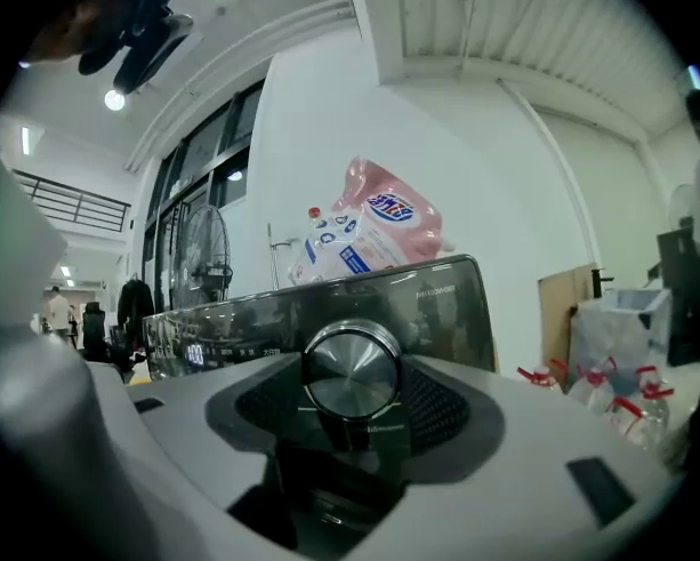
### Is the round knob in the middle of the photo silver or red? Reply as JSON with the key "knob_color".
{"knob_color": "silver"}

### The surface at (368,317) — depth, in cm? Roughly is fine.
about 12 centimeters

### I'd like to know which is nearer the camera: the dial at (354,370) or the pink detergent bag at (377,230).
the dial

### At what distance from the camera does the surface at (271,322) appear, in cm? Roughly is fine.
about 13 centimeters

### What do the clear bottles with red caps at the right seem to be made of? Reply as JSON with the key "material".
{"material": "plastic"}

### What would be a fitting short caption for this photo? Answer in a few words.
Appliance control panel in a white room

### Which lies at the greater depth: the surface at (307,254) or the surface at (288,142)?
the surface at (288,142)

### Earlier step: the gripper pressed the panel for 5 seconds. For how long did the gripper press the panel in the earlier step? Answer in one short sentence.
It pressed the panel for 5 seconds.

